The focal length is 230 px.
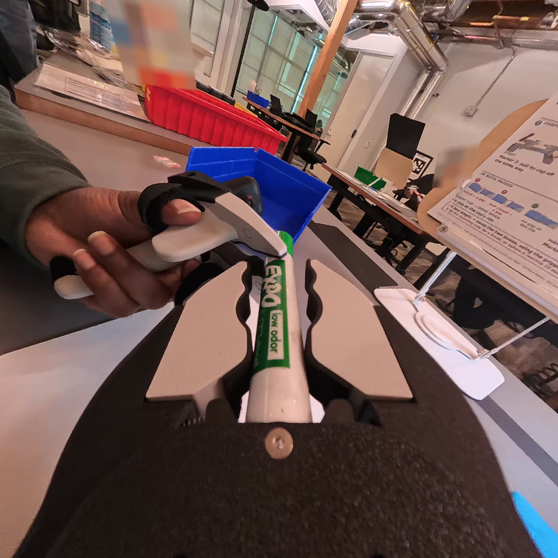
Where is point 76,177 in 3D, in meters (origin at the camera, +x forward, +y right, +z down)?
(0.182, -0.157, -0.079)

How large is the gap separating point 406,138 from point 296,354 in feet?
7.201

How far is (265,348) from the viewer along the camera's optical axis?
7.5 centimetres

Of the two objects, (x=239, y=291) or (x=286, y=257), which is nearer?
(x=239, y=291)

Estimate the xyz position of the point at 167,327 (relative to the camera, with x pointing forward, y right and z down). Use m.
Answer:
(0.084, -0.040, 0.017)

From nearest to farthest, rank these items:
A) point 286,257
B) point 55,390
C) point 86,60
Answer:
point 286,257, point 55,390, point 86,60

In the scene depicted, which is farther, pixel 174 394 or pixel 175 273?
pixel 175 273

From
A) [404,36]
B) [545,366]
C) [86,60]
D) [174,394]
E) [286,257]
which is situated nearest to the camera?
[174,394]

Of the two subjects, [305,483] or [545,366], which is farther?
[545,366]

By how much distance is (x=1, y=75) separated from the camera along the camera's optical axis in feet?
2.032

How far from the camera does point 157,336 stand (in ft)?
0.261

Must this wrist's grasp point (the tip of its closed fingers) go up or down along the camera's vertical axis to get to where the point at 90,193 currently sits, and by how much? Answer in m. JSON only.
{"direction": "up", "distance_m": 0.050}

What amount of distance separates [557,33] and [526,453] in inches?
191.74

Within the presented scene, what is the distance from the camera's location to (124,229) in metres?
0.160

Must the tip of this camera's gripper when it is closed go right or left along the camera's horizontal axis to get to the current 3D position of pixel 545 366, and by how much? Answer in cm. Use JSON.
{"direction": "right", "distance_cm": 279.0}

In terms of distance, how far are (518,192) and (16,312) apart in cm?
58.8

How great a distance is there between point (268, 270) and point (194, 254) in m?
0.043

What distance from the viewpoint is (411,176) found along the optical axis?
2946 mm

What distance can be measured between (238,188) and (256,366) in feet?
0.673

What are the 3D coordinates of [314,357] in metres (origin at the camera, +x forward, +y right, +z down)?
(0.073, 0.011, 0.024)

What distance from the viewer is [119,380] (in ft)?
0.216

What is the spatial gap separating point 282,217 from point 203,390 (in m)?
0.537

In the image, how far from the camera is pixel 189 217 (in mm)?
135

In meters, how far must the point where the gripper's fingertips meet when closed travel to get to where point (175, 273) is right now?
0.085

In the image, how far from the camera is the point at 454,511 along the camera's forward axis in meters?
0.041

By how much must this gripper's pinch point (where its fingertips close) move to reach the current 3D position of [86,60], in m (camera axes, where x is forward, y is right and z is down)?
(0.724, -0.713, -0.800)

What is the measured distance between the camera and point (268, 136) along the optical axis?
77.8cm
